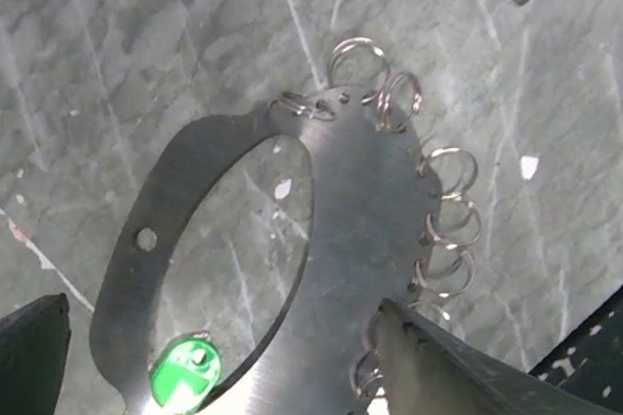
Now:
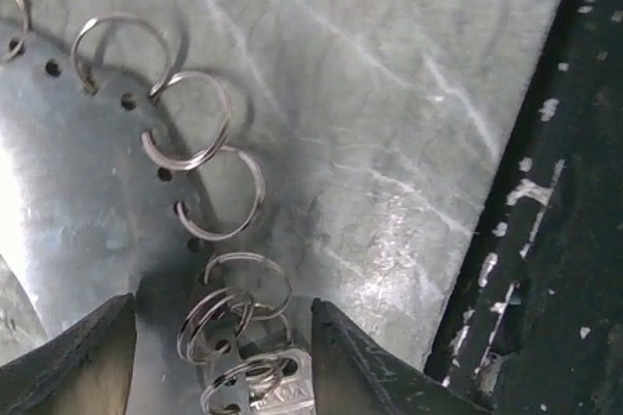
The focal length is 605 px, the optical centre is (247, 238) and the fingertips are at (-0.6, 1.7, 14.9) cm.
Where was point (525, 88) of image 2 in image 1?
[590, 313]
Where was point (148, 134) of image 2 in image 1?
[430, 215]
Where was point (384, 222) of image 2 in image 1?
[496, 336]
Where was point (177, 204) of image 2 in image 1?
[418, 260]
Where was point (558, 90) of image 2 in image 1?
[602, 323]
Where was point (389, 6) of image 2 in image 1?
[561, 233]
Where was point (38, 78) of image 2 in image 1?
[399, 150]
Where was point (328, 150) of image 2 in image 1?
[496, 282]
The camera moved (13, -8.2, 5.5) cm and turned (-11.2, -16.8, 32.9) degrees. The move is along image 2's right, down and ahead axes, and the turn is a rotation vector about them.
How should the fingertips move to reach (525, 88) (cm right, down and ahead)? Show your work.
Match in image 1: (590, 313)
Lens distortion: small
Corrected for the turn = (590, 313) rotated by (11.2, 16.8, -32.9) degrees = (830, -113)
Disparity in x = 830 - 525 = 305 px
Pixels from centre = 830 - 247 = 583 px
Depth = (focal length · move right - pixels from centre · move ahead) / disparity = (605 · 13 - 583 · 5.5) / 305 = (7865 - 3206.5) / 305 = 4658.5 / 305 = 15.3 cm
Right of the camera = (x - centre x) · depth / focal length = (525 - 247) · 15.3 / 605 = 7.0 cm
Down from the camera = (y - centre y) · depth / focal length = (88 - 238) · 15.3 / 605 = -3.8 cm
From the fingertips = (right, down, depth) - fingertips = (7.0, -3.8, 15.3) - (-0.6, 1.7, 14.9) = (7.6, -5.5, 0.4) cm
Is that point where the fingertips would close? no
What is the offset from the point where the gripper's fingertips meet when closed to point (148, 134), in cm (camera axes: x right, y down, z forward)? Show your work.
Match in image 1: (430, 215)
Lens distortion: small
Corrected for the turn = (430, 215) rotated by (11.2, 16.8, -32.9) degrees = (563, -84)
Disparity in x = 563 - 148 = 415 px
Pixels from centre = 563 - 247 = 316 px
Depth = (focal length · move right - pixels from centre · move ahead) / disparity = (605 · 13 - 316 · 5.5) / 415 = (7865 - 1738) / 415 = 6127 / 415 = 14.8 cm
Right of the camera = (x - centre x) · depth / focal length = (148 - 247) · 14.8 / 605 = -2.4 cm
Down from the camera = (y - centre y) · depth / focal length = (134 - 238) · 14.8 / 605 = -2.5 cm
From the fingertips = (right, down, depth) - fingertips = (-2.4, -2.5, 14.8) - (-0.6, 1.7, 14.9) = (-1.8, -4.2, -0.1) cm
Is that point where the fingertips would close? no
